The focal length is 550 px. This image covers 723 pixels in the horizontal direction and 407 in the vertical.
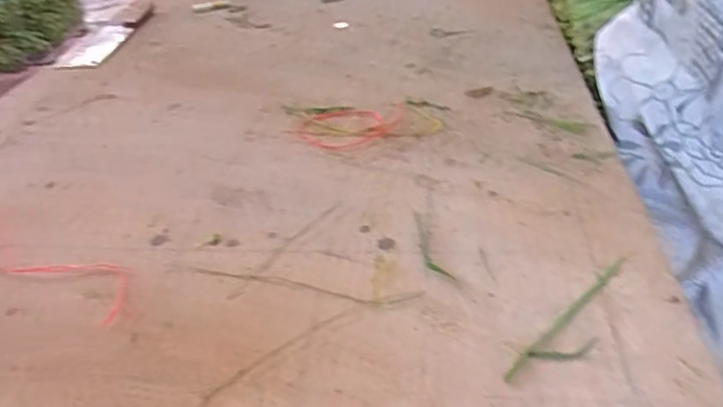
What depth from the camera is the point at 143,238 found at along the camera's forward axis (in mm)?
572

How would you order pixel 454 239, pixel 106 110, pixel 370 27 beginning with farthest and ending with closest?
pixel 370 27 → pixel 106 110 → pixel 454 239

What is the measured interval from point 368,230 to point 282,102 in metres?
0.344

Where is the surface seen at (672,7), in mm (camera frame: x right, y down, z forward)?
(376, -237, 663)

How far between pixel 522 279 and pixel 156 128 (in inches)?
21.36

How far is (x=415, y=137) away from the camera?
695mm

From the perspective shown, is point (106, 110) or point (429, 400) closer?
point (429, 400)

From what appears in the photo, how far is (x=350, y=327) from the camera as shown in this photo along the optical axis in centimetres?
46.1

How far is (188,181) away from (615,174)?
0.482 metres

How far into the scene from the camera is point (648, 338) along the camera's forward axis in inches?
16.63

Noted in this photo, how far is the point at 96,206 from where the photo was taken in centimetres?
63.8

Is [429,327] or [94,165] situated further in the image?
[94,165]

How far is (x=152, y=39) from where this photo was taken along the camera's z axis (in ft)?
3.408

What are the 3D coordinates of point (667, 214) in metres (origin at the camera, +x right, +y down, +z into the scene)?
(0.384, 0.014, 0.688)

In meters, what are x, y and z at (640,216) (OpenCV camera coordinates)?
(0.263, 0.012, 0.517)

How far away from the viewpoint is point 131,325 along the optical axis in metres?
0.480

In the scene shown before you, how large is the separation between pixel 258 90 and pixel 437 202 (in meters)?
0.386

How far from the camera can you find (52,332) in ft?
1.580

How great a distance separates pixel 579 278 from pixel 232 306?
0.305 m

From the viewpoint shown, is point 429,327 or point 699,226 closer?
point 429,327

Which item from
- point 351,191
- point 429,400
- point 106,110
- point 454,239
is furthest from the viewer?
point 106,110

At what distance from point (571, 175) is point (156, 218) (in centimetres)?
45.5

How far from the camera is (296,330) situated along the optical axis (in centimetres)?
45.9
